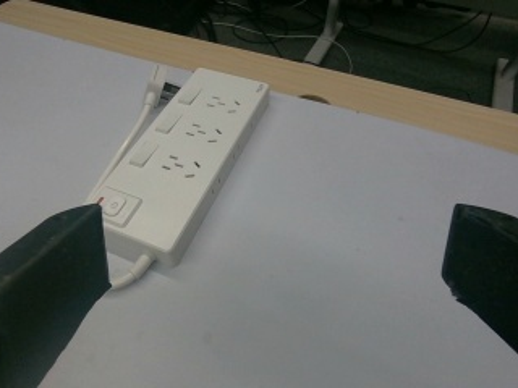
For the power strip seen at (190, 152), the width is 9 centimetres.
Along the camera's viewing axis, the power strip seen at (190, 152) is 31 centimetres out.
